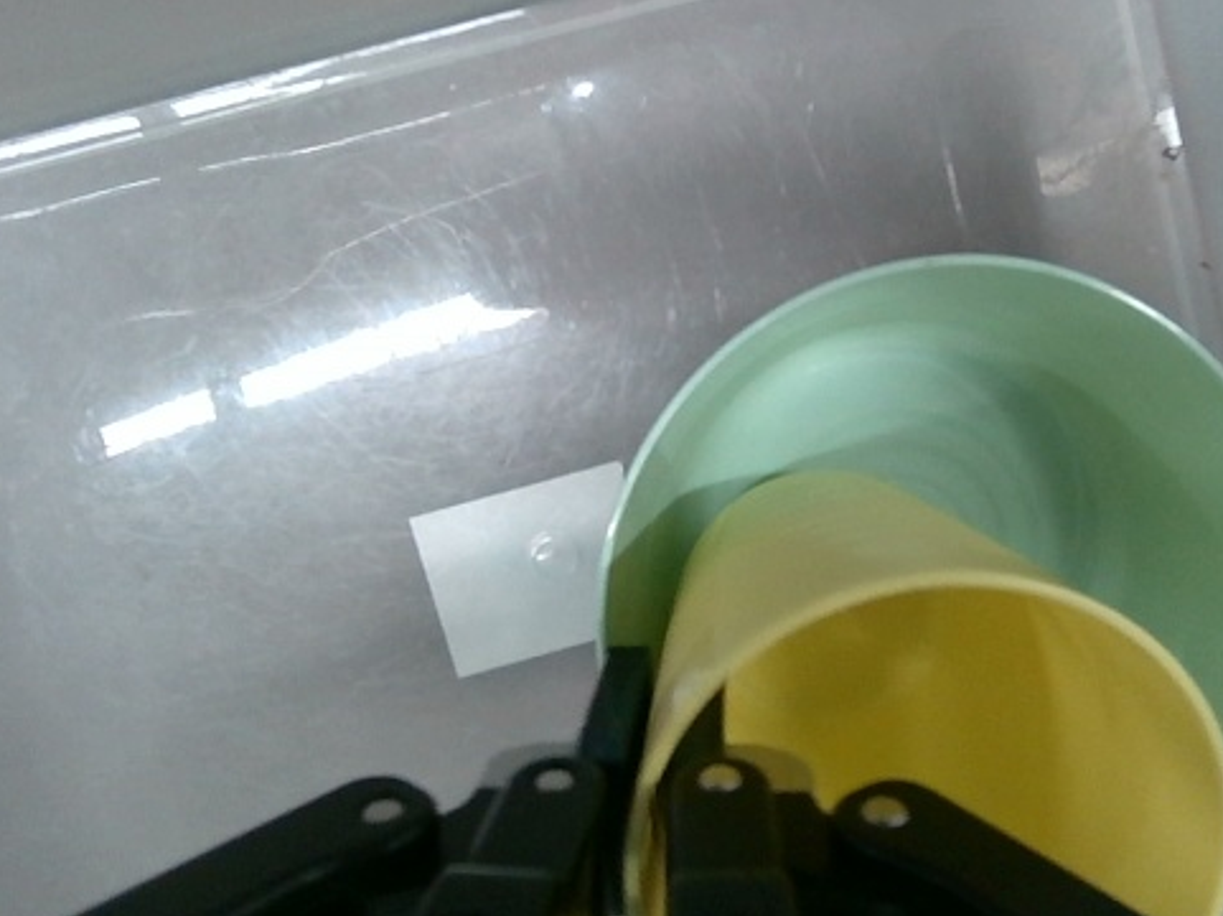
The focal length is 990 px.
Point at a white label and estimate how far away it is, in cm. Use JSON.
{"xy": [514, 571], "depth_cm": 20.6}
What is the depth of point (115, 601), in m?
0.201
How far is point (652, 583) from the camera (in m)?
0.197
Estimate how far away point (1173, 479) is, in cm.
18.2
